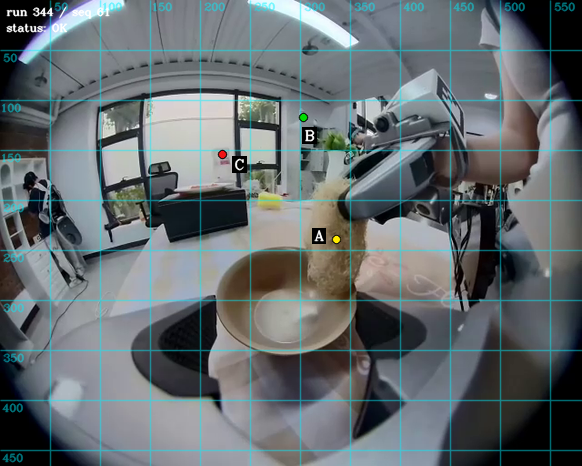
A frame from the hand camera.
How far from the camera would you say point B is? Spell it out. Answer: Two hundred fifteen centimetres
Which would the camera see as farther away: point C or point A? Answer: Point C
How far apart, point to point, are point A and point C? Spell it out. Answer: Two hundred thirty-four centimetres
